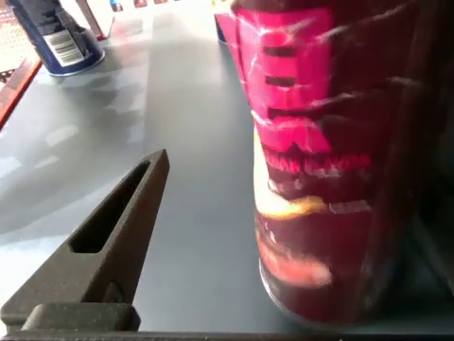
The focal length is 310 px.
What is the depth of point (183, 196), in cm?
21.1
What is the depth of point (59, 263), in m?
0.073
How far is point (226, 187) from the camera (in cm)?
21.2
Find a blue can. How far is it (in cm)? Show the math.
Position in the image: (70, 50)
Endpoints: (33, 44), (73, 19)
Span in pixels = √((73 - 33)² + (44 - 19)²) = 47 px
Physical span ≈ 4.9 cm
Distance from the camera = focal length · physical span / span in pixels = 310 · 4.9 / 47 = 32.3 cm
